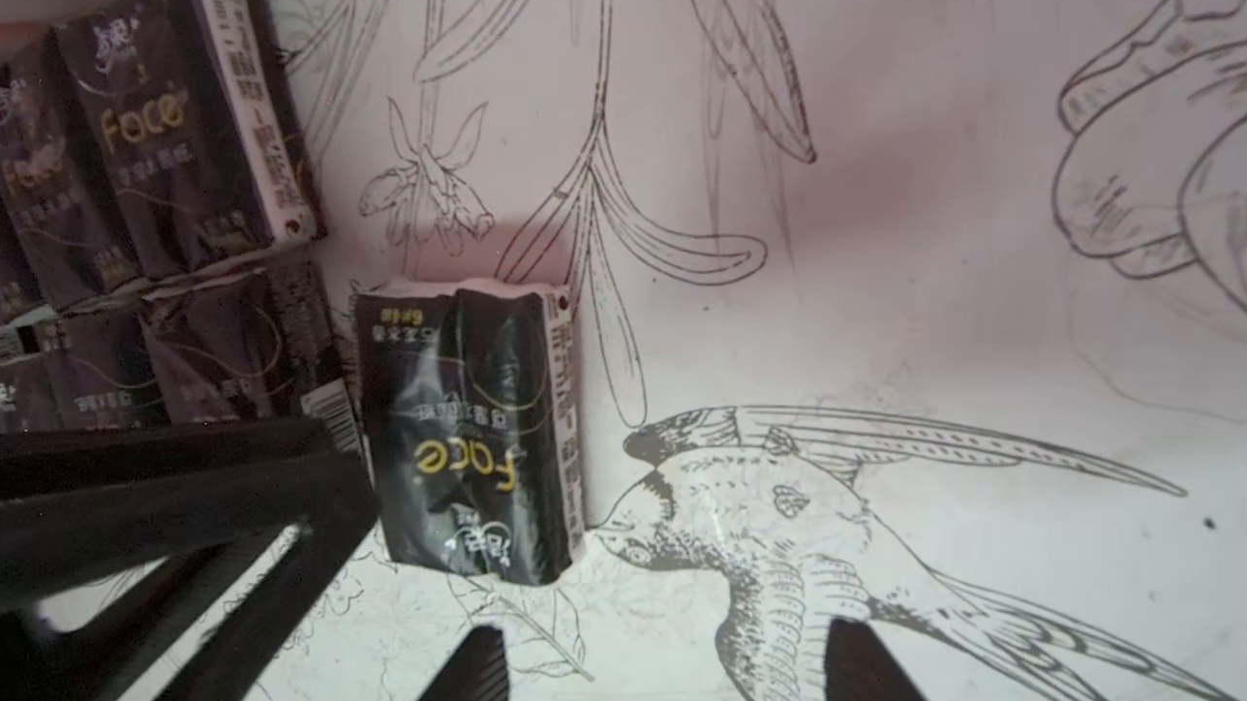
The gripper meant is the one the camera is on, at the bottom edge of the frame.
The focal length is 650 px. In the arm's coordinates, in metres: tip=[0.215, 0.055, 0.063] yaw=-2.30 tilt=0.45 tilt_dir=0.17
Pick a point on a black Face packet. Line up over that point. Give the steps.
Black Face packet: pixel (163, 59)
Where the gripper would land: (759, 486)
Gap right in the picture ≈ -0.138 m
Gap up in the picture ≈ 0.089 m
Picture right, in the arm's axes = (cos(yaw), sin(yaw)) = (cos(-2.30), sin(-2.30)) = (-0.666, -0.746)
Picture up, in the arm's axes = (-sin(yaw), cos(yaw)) = (0.746, -0.666)
Move = gap right * picture right + gap up * picture up = -0.138 * (-0.666, -0.746) + 0.089 * (0.746, -0.666) = (0.158, 0.044) m
New position = tip + move = (0.215, 0.055) + (0.158, 0.044) = (0.373, 0.099) m
Length of the move = sqrt(0.158^2 + 0.044^2) = 0.164 m
Lined up before moving (within 0.02 m)? 0.164 >= 0.02, so no
